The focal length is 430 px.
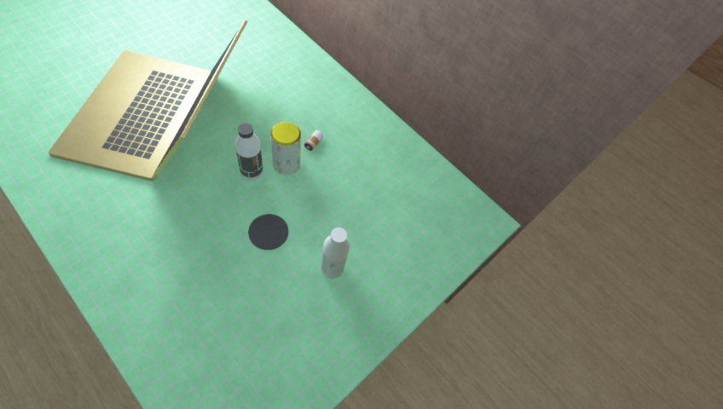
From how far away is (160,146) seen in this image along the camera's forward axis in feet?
3.297

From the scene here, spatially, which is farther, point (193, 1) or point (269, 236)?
point (193, 1)

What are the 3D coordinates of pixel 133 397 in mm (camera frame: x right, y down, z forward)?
(-804, 681, 1515)

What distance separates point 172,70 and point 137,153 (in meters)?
0.275

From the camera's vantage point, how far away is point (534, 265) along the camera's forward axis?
199.8 cm

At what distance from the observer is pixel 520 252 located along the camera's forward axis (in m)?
2.022

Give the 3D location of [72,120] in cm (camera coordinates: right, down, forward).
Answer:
(-67.9, -19.7, 100.7)

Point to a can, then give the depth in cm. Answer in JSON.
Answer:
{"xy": [286, 147], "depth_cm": 93.0}

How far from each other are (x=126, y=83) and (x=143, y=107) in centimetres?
9.7

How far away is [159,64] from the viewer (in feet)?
3.708

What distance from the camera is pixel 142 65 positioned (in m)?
1.121

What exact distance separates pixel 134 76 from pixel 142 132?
0.621ft

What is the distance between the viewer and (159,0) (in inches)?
50.03

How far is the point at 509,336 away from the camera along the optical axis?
181.2cm

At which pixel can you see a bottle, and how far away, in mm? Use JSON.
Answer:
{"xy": [249, 153], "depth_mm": 914}

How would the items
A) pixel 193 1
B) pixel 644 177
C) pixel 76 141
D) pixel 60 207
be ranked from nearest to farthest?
pixel 60 207, pixel 76 141, pixel 193 1, pixel 644 177

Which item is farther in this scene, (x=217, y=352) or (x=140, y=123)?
(x=140, y=123)

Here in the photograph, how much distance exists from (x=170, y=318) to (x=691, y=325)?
2.207 meters

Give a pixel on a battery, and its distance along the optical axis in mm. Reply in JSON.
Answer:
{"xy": [314, 140], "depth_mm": 1058}

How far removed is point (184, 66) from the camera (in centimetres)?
113.9
